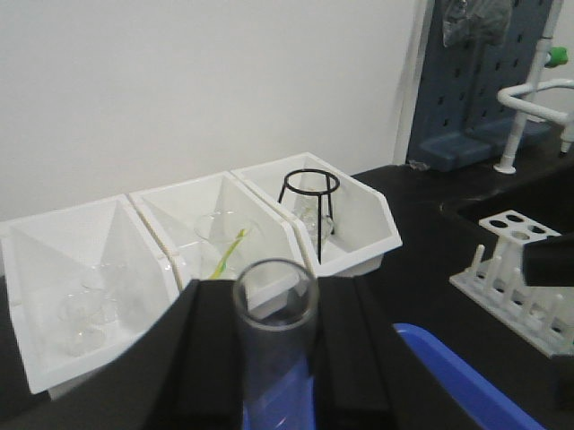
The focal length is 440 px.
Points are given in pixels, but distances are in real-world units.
What's the spatial distance between point <298, 185> and point <183, 212>? -> 18.3 centimetres
Tell me how far into the scene point <298, 185> sits, measured from the camera. -> 70.4 centimetres
Checking: how far is point <94, 381> from my camera right now? -> 7.3 centimetres
Point <183, 212> — depth? -> 68.0 centimetres
